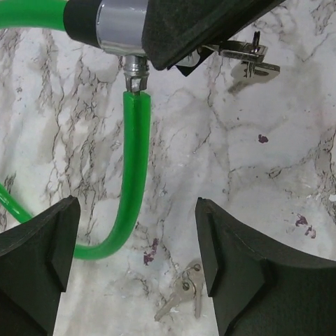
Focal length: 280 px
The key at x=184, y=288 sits 123 mm from the gripper's fingertips.
